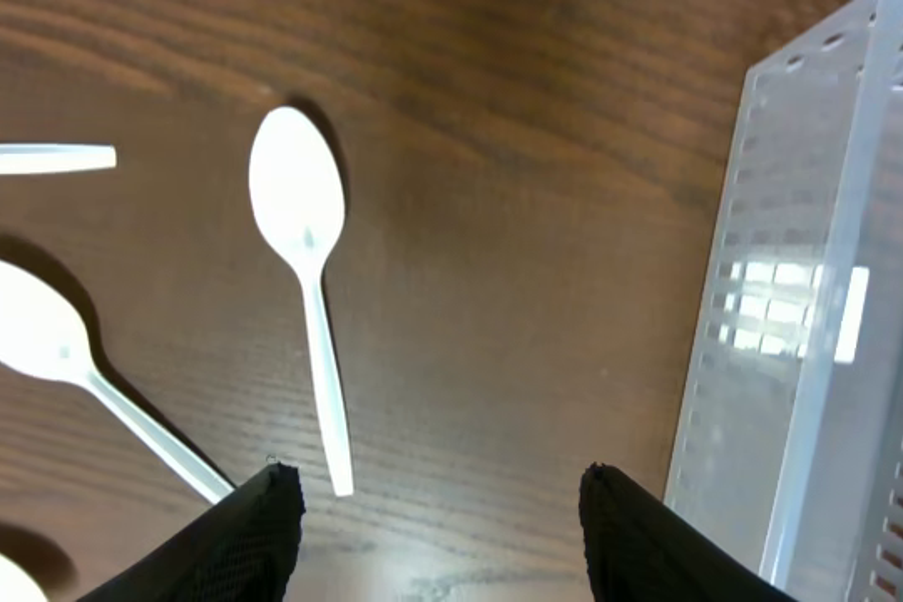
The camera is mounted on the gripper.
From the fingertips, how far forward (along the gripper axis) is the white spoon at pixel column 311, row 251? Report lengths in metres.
0.147

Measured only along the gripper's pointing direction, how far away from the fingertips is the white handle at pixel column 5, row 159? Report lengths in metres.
0.154

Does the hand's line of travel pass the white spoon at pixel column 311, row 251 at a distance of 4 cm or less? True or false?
False.

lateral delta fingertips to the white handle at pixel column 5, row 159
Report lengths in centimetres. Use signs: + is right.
-17.8

